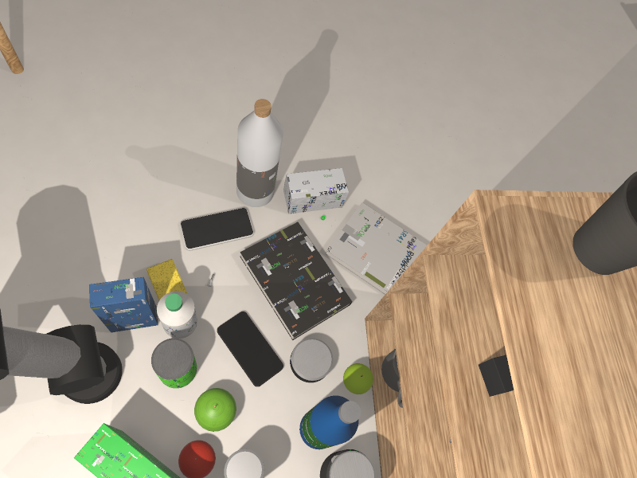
How far from the bottle at column 177, row 314 is the phone at column 216, row 229, in centimetres? Answer: About 25.8 centimetres.
If I'm looking through this camera, how far away is the phone at column 216, row 229, in centimetres? Answer: About 115.4 centimetres.
is the camera less than 200 centimetres away from the box at column 315, row 190
(Y/N) Answer: Y.
how far is the book at column 295, row 280 from point column 630, row 150 in real life
I need it in centimetres. Answer: About 103.4 centimetres.
Depth reading at the bottle at column 177, row 314, in centimetres? Answer: About 95.4 centimetres.
